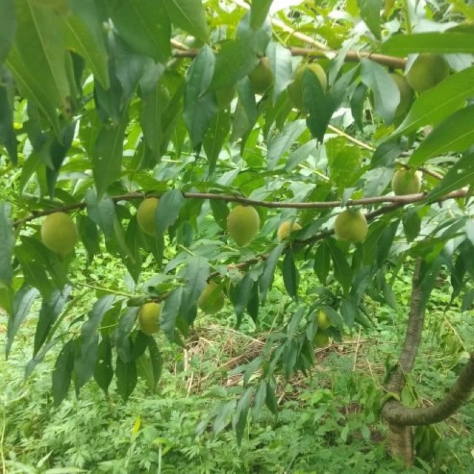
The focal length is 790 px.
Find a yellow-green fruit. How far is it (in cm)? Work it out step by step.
Pixel: (298, 83)
Opposite edges: (291, 101), (319, 64)
Size in pixels = √((319 - 291)² + (101 - 64)²) = 46 px
True size ≈ 5.8 cm
Distance = focal length × true size / size in pixels = 790 × 5.8 / 46 = 99.6 cm
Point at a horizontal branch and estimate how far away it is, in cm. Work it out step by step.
Pixel: (269, 203)
Opposite edges: (16, 221), (464, 196)
Size in pixels = √((464 - 16)² + (221 - 196)²) = 449 px
True size ≈ 70.2 cm
Distance = focal length × true size / size in pixels = 790 × 70.2 / 449 = 123.5 cm
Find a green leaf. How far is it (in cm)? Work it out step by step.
Pixel: (198, 95)
Opposite edges: (195, 146), (205, 44)
Size in pixels = √((205 - 195)² + (146 - 44)²) = 102 px
True size ≈ 11.6 cm
Distance = focal length × true size / size in pixels = 790 × 11.6 / 102 = 89.8 cm
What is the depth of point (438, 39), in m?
0.775
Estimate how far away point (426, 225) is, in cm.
151.2
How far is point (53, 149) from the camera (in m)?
0.946
